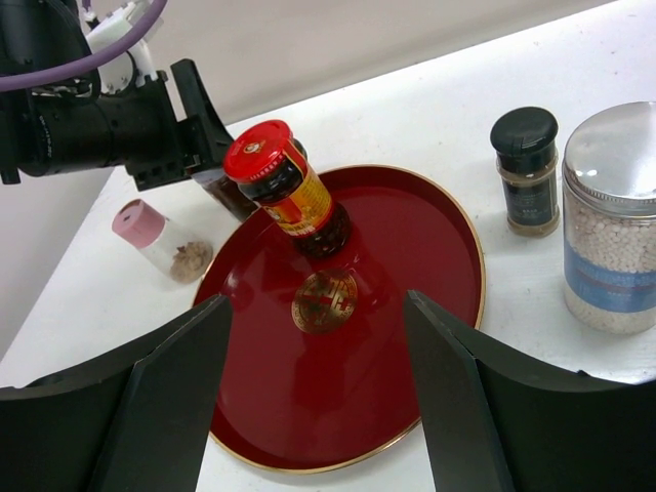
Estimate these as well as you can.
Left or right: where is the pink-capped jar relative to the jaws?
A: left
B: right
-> A
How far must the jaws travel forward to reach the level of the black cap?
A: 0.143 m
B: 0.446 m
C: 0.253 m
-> A
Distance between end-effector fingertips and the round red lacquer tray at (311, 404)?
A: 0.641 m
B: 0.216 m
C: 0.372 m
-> B
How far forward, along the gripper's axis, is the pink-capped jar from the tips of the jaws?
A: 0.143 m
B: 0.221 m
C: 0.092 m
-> B
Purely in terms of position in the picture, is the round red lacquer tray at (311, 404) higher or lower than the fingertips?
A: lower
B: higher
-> A
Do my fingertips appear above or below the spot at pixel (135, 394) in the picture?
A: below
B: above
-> B
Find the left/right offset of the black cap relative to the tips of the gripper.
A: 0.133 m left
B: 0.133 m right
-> B
